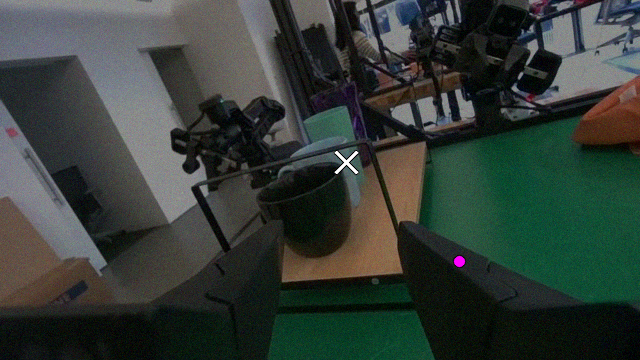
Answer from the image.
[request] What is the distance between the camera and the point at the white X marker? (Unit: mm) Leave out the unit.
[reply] 470
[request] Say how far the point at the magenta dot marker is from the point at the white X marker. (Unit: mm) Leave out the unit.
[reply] 399
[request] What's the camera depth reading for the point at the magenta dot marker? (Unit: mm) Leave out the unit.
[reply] 74
